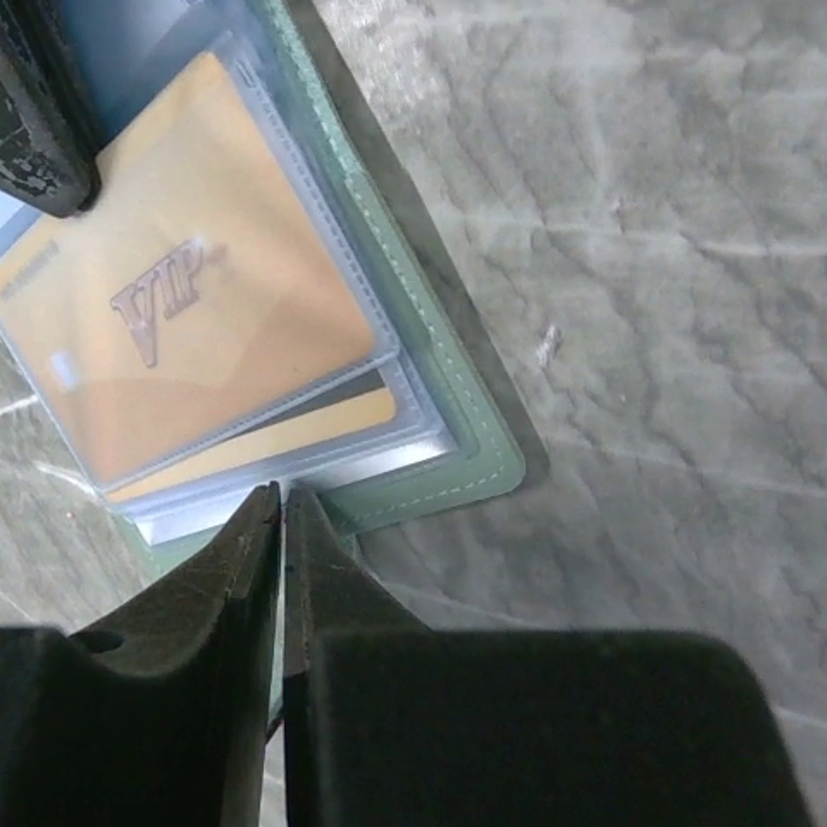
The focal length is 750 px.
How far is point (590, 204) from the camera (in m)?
0.109
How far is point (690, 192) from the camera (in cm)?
10.2
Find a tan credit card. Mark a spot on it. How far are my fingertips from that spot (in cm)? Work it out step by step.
Where the fingertips would meet: at (282, 504), depth ≈ 14.9 cm
Tan credit card: at (173, 302), depth ≈ 14.2 cm
Ahead = object depth - fingertip depth = 14.2 - 14.9 = -0.7 cm
Right of the fingertips ≈ -2.1 cm
Down from the fingertips ≈ -3.9 cm
Total distance = √(ahead² + right² + down²) = √((-0.7)² + (-2.1)² + (-3.9)²) = 4.5 cm
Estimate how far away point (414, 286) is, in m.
0.126
